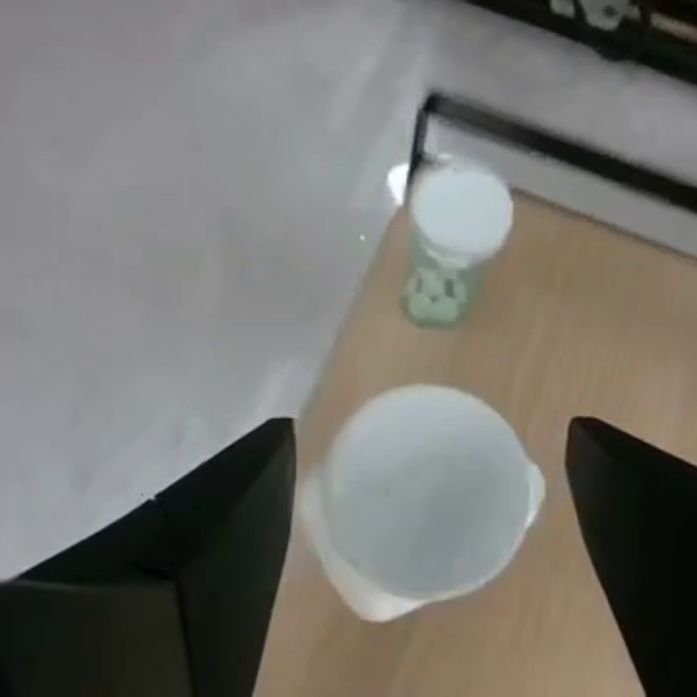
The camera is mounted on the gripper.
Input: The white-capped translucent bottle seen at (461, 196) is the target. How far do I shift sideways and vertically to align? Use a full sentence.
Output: For a straight-on approach to the white-capped translucent bottle seen at (461, 196), shift the end effector 9 millimeters to the right and 34 millimeters up.
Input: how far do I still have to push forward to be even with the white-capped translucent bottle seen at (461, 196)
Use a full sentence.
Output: In the pointing direction, the distance still to close between the jaws and the white-capped translucent bottle seen at (461, 196) is 72 millimeters.
